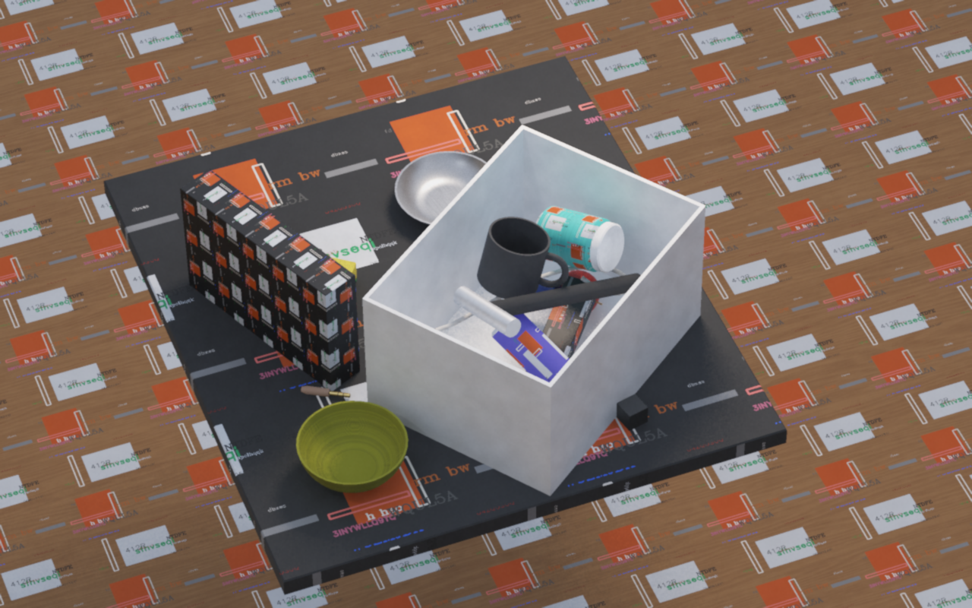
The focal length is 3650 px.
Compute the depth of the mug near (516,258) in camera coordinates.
4.97 metres.
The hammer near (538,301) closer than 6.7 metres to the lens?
Yes.
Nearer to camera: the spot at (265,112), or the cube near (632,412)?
The cube near (632,412).
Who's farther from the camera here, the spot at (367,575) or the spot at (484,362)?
The spot at (367,575).
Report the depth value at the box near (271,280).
5.05 metres.
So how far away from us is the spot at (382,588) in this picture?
5.98 metres.
